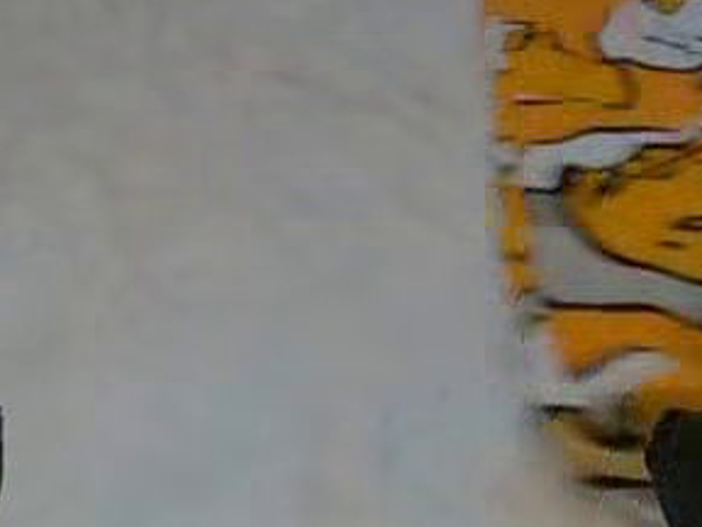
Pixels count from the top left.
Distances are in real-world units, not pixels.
**how far between the point at (x=608, y=125) and the point at (x=391, y=8)**
33.4 centimeters.

**What's the z-distance of the point at (x=608, y=125) from the camera?**
62.9 centimeters.

**Distance, the point at (x=354, y=89) to the point at (x=152, y=140)?**
15.5 centimeters.

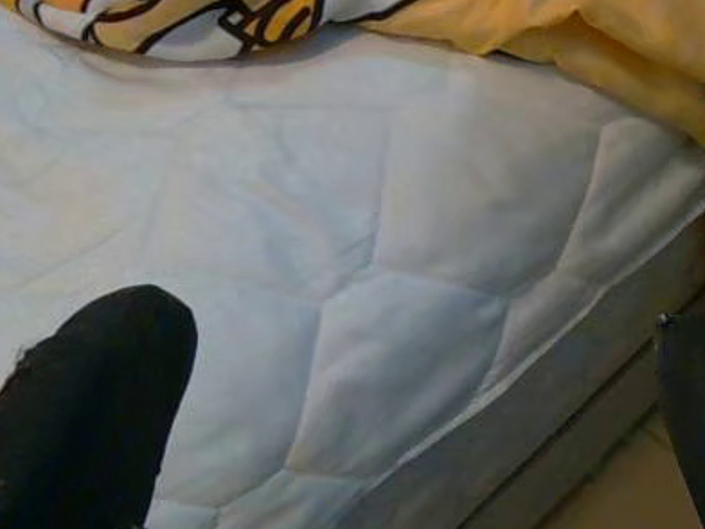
**how far between the point at (x=189, y=252) and the point at (x=220, y=132)**
7.5 centimeters.

**What's the z-distance of the point at (x=33, y=493) from the camera?**
6.1 centimeters.

**Distance, the point at (x=268, y=206) to the point at (x=33, y=493)?**
32.0 centimeters.

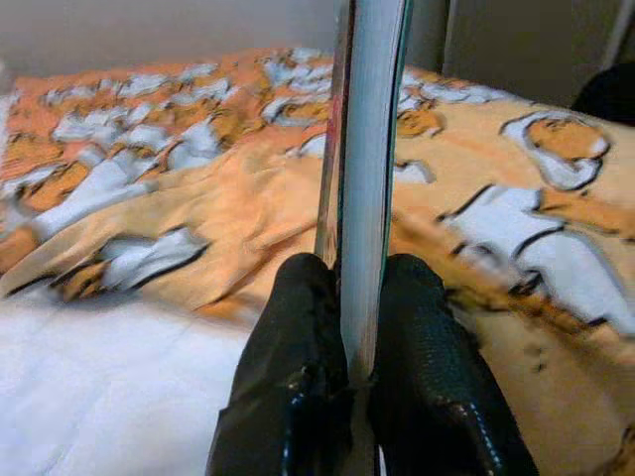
**how far between the point at (x=158, y=330) and the point at (x=390, y=136)**
32.2 centimeters.

**What's the z-distance of the point at (x=158, y=330) from the camera?**
34.3 centimeters.

**Distance, the point at (x=276, y=72) to the point at (x=215, y=248)?**
75.3 centimeters.

